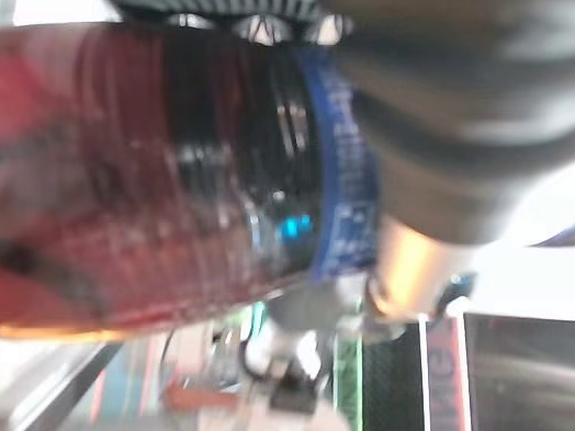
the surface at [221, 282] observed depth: 7.8 centimetres.
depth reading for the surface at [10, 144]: 6.3 centimetres.
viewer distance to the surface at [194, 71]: 7.2 centimetres.
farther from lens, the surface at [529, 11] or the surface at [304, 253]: The surface at [304, 253].
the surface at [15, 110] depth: 6.5 centimetres.
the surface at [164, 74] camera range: 7.1 centimetres.
